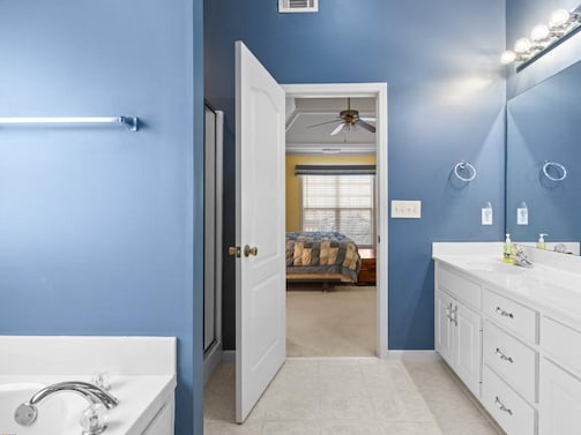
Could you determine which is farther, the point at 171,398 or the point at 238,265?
the point at 238,265

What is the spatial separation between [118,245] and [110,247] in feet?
0.11

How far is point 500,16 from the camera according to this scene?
258 cm

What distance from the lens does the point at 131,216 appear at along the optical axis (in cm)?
141

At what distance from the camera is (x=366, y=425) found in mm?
1881

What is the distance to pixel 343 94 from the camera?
2.71 metres

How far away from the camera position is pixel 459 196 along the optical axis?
2.64 meters

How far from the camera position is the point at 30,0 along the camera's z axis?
4.66 ft

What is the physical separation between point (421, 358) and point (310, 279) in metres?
2.45

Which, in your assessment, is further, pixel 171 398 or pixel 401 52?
pixel 401 52

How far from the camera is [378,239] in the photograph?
8.94 feet

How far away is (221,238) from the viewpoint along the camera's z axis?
9.09 feet

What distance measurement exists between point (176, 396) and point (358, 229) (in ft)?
21.8

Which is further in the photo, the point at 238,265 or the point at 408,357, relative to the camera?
the point at 408,357

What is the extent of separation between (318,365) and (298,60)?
234cm

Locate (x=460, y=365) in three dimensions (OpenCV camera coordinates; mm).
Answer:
(1075, 931, 2140)

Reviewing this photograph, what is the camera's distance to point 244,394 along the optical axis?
195cm

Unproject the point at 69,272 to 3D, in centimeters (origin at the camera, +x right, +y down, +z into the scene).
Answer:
(-86, 22, 143)

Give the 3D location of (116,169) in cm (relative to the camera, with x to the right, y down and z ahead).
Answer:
(-67, -19, 140)

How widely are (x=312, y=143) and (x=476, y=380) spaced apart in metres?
5.88

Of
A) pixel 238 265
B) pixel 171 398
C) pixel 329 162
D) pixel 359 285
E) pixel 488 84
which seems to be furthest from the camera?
pixel 329 162

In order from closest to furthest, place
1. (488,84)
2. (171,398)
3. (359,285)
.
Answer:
(171,398), (488,84), (359,285)

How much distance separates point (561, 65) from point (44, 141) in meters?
2.76
